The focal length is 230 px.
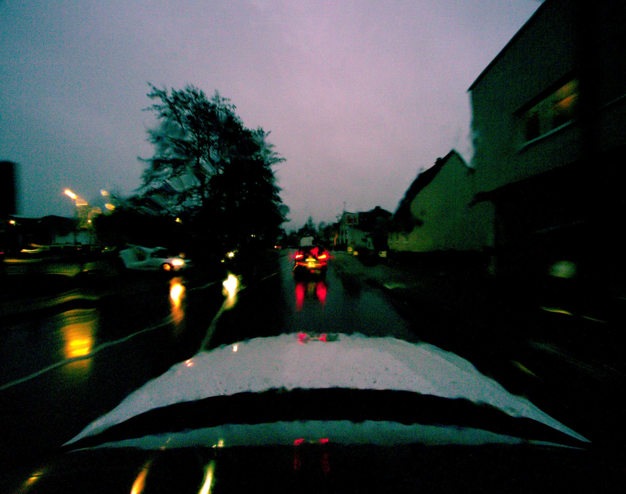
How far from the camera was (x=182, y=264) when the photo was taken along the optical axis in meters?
13.5

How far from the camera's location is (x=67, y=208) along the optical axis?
19785mm

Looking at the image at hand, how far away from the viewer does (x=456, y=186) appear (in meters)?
19.3

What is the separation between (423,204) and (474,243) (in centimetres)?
555

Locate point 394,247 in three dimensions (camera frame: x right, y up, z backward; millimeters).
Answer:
(8012, -195, -24484)

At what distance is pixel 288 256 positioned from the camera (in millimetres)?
12558

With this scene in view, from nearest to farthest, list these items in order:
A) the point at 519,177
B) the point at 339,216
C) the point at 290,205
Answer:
the point at 519,177 → the point at 290,205 → the point at 339,216

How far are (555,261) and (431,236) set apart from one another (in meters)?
15.5

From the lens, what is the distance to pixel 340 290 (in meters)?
8.14

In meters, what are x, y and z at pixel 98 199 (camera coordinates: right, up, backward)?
(-18.05, 3.79, -19.30)

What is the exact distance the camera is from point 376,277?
10424mm

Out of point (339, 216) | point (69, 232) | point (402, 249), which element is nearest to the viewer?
point (402, 249)

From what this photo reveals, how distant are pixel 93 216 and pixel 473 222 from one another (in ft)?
106

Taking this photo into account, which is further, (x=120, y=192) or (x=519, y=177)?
(x=120, y=192)

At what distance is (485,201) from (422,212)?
9341 millimetres

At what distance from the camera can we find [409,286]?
778cm

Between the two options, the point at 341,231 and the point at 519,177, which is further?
the point at 341,231

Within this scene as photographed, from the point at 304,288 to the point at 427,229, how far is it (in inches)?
474

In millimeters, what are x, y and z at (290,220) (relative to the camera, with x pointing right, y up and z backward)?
(-3274, 3010, -28230)

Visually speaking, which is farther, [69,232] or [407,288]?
[69,232]

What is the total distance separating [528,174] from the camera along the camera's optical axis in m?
7.44

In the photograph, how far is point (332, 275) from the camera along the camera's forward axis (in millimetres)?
12328

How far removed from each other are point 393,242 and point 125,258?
22.0 meters
